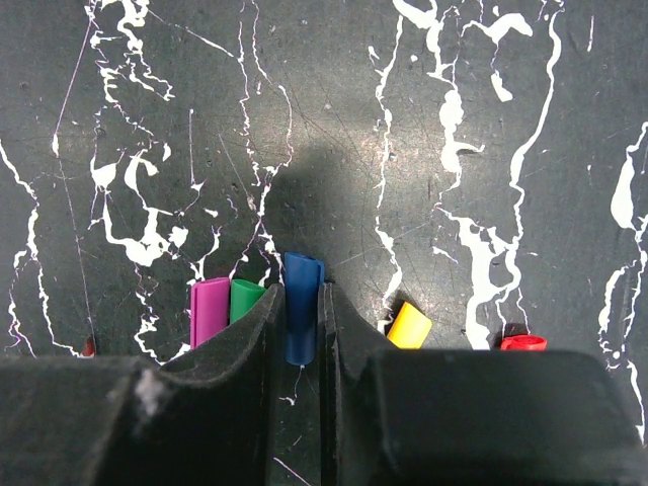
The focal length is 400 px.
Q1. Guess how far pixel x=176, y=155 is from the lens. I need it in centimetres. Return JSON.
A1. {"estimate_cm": 14.3}

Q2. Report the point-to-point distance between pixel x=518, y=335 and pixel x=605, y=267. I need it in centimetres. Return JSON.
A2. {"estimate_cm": 4.3}

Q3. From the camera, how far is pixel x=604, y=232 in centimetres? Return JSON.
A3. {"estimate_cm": 15.2}

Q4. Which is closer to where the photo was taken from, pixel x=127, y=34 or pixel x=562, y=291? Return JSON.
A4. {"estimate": "pixel x=127, y=34"}

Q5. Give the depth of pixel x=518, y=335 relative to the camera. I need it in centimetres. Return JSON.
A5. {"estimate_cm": 15.8}

